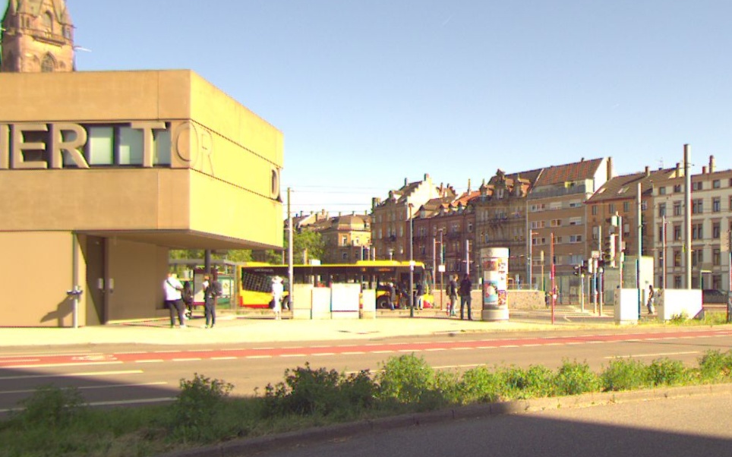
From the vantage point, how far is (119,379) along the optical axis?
37.0ft

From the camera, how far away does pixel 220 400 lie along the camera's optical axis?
8.45 m

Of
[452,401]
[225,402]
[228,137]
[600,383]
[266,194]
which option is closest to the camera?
[452,401]

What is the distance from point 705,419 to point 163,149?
19790mm

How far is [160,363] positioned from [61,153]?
13445 mm

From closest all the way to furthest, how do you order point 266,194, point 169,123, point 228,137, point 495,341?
point 495,341 → point 169,123 → point 228,137 → point 266,194

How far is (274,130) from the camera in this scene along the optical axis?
1260 inches

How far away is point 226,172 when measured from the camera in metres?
26.7

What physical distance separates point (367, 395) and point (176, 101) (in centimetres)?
1709

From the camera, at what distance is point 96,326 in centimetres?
2196

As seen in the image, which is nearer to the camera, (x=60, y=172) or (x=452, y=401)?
(x=452, y=401)

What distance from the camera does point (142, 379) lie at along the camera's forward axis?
11330 mm

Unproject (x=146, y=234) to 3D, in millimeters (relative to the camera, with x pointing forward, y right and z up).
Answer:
(27997, -7661, -288)

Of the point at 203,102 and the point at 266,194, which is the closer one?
the point at 203,102

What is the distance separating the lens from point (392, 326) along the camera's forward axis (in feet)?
77.4

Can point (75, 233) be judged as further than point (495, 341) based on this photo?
Yes

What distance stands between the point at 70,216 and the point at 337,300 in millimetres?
10934

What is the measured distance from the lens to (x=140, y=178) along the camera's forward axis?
78.0 feet

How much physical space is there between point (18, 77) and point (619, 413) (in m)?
22.4

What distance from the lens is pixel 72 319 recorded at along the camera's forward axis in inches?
932

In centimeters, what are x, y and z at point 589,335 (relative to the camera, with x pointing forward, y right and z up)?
(1939, 601, -274)

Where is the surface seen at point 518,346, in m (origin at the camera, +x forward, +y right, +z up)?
(16.30, 3.41, -2.54)

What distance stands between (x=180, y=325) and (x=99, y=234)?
4849 millimetres
